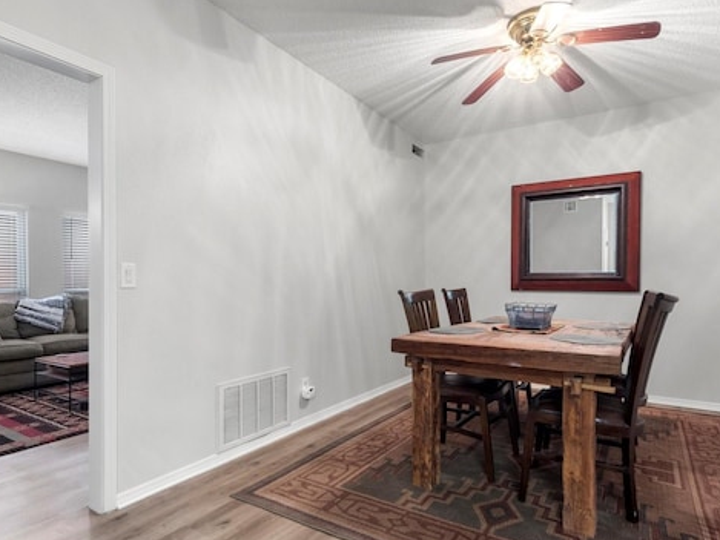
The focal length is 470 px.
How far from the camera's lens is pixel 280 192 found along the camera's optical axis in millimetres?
3164

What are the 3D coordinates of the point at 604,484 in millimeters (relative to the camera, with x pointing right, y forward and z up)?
(1267, 2543, -1121)

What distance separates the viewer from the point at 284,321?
3206 mm

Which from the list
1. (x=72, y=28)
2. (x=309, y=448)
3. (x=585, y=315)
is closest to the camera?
(x=72, y=28)

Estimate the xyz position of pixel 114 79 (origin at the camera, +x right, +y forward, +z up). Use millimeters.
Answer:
(-1154, 2105, 896)

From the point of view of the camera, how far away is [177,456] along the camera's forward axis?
2405 mm

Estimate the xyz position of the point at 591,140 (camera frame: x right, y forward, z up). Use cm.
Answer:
(212, 450, 120)

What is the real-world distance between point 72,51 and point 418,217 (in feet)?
12.3

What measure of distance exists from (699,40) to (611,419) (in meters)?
2.56

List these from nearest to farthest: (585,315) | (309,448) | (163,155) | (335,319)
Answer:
(163,155) → (309,448) → (335,319) → (585,315)

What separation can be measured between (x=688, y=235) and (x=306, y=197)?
3221 mm

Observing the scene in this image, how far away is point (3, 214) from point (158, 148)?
457 cm

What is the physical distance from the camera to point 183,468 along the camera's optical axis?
7.97 ft

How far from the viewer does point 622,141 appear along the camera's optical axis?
4.38 metres

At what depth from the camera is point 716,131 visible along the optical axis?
13.3 feet

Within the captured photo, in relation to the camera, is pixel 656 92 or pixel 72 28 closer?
pixel 72 28

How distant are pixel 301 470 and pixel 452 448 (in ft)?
3.22

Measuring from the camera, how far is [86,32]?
200cm

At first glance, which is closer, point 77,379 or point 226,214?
point 226,214

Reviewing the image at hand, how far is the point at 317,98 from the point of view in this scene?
356cm

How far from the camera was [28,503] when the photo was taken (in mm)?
2140

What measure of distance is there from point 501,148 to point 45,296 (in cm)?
589

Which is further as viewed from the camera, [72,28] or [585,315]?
[585,315]
